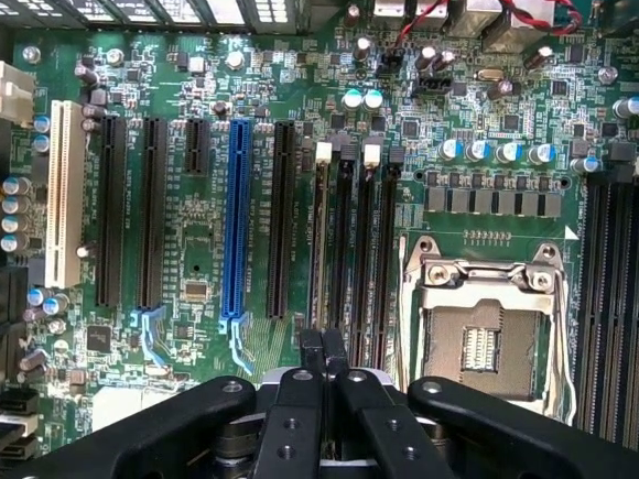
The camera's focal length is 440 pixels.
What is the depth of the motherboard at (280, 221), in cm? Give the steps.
Actual size: about 27.0 cm
Edges: (6, 236), (587, 205)
Size in the image = sqrt((587 - 6)^2 + (236 - 205)^2) = 582 px
Depth = focal length * actual size / size in the image = 440 * 27.0 / 582 = 20.4 cm
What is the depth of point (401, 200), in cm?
20.1
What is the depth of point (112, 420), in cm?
20.5
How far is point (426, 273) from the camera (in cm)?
19.6
